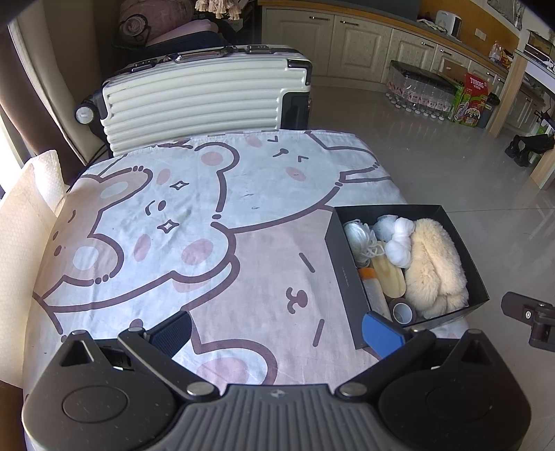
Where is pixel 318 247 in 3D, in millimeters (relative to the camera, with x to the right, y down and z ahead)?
(63, -9, 380)

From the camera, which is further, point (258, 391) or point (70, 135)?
point (70, 135)

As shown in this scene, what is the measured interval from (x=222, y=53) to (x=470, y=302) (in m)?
0.66

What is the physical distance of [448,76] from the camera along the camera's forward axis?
1.08 metres

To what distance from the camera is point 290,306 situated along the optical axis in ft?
1.08

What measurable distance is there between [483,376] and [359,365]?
0.26 metres

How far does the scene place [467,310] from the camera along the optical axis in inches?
10.85

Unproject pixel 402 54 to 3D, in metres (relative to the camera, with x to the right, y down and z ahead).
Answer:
(0.733, -1.164, 1.037)

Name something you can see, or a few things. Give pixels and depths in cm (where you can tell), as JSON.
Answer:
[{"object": "tape roll", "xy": [402, 312], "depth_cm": 30.0}, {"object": "black open box", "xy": [341, 273], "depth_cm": 33.0}, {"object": "pale textured cushion", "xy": [24, 243]}, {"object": "bear-print cloth", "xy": [194, 222], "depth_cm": 40.1}, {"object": "white ribbed suitcase", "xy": [204, 101], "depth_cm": 46.8}, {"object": "cream plush toy", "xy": [435, 267], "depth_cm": 30.0}]

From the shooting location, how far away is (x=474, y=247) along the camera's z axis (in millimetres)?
628

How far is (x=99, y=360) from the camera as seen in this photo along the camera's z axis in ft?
0.21

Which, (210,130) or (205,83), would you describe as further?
(210,130)

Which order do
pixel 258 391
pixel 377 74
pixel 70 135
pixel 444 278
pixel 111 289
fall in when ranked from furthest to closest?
1. pixel 377 74
2. pixel 70 135
3. pixel 111 289
4. pixel 444 278
5. pixel 258 391

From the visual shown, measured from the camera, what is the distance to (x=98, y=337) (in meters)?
0.29

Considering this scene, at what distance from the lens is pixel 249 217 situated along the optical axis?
410mm

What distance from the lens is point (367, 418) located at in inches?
1.93

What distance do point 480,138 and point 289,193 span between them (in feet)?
5.17

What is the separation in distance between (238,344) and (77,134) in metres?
0.58
